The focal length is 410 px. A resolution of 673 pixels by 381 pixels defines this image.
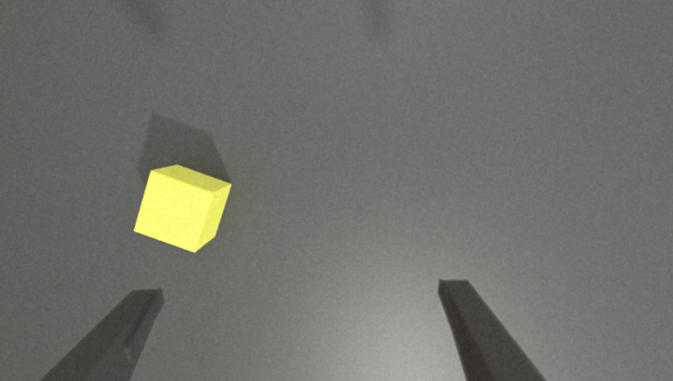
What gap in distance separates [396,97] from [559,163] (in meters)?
0.081

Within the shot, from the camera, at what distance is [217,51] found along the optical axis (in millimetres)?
189

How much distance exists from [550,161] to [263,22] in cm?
14.6

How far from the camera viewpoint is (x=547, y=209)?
193 millimetres

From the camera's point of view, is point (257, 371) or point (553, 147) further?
point (257, 371)

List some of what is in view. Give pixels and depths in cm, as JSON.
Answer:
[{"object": "block", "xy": [182, 206], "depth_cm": 17.2}]

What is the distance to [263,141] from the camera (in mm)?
194

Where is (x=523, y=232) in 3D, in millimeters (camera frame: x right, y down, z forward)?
(89, 20, 196)

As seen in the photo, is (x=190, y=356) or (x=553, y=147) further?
(x=190, y=356)

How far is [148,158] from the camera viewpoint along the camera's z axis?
197mm

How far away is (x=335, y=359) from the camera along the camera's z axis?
0.687 feet

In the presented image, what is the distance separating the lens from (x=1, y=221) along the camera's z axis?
205mm

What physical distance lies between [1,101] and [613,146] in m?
0.287

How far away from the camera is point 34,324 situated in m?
0.213

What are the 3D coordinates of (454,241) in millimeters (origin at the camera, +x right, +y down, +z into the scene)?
(57, 25, 198)

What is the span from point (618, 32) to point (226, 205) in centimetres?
19.4

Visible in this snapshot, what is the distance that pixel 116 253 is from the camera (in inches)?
8.09
